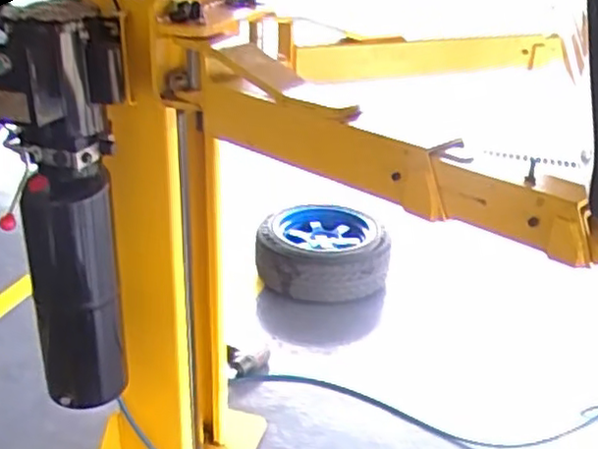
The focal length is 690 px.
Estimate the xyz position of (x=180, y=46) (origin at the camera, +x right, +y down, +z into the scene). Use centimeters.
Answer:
(-22.3, -33.3, 129.1)

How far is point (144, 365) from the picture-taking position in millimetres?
1715

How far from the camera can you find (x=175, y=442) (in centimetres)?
173.8

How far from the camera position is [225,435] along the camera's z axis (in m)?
2.014

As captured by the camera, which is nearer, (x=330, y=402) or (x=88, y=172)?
(x=88, y=172)

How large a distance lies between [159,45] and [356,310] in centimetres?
146.5

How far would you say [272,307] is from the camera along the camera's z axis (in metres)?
2.605

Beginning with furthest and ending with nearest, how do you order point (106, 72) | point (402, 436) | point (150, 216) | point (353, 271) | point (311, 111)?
point (353, 271)
point (402, 436)
point (150, 216)
point (106, 72)
point (311, 111)

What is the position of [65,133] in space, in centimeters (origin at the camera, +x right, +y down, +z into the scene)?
(-43.9, -17.1, 129.6)

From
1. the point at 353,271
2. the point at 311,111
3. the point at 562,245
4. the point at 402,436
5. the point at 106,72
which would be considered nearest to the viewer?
the point at 562,245

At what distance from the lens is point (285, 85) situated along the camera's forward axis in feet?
3.631

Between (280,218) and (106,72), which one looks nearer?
(106,72)

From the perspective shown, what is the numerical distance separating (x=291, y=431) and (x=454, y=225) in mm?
861

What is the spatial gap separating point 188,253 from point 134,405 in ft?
1.381

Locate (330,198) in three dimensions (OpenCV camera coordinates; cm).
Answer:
(12.7, -10.3, 277.3)

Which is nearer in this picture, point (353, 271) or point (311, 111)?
point (311, 111)

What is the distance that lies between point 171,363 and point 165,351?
0.033 metres

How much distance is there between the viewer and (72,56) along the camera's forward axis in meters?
1.244

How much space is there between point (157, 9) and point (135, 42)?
10.7 centimetres

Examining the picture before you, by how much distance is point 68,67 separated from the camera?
126.3cm

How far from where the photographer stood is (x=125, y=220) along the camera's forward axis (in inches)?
64.14

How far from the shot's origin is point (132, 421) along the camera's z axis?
1.747 metres

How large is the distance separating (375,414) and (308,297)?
0.598 meters
